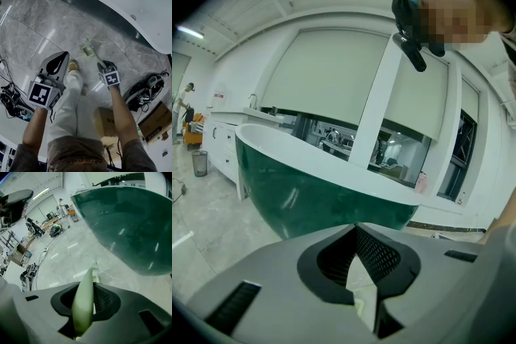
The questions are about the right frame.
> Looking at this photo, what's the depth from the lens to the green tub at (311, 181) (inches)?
I'd estimate 13.4 in.
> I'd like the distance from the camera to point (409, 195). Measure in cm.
Its depth is about 62.6 cm.
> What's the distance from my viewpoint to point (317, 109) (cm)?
Close to 104.4 cm.
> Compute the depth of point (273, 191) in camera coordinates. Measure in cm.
Approximately 35.5 cm.
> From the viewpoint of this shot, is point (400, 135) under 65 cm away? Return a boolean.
false
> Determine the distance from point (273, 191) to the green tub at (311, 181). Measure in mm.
Close to 165 mm.
